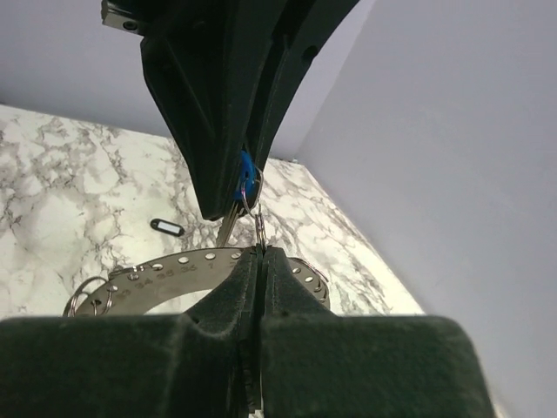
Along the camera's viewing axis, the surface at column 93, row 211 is 45.9 centimetres out.
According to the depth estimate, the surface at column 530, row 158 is 51.0 centimetres from the camera.
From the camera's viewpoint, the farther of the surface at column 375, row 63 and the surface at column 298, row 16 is the surface at column 375, row 63.
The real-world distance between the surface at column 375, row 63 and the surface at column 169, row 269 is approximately 75.9 centimetres.
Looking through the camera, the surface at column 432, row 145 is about 64.3 centimetres away.
